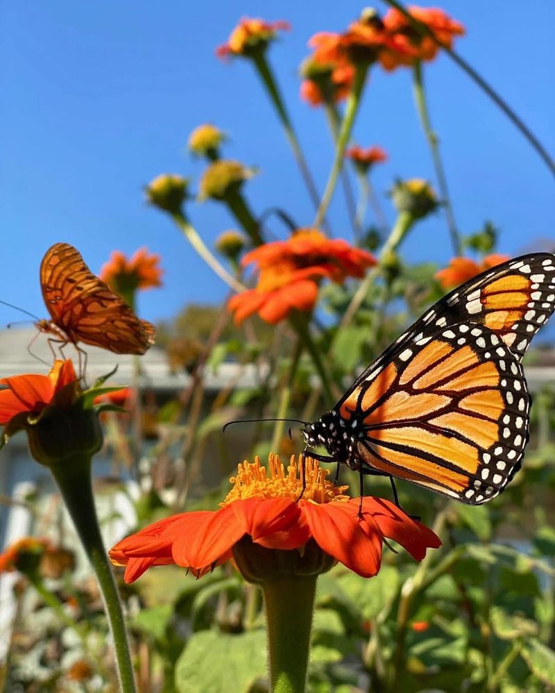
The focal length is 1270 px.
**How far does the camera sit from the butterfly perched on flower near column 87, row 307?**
Close to 0.319 m.

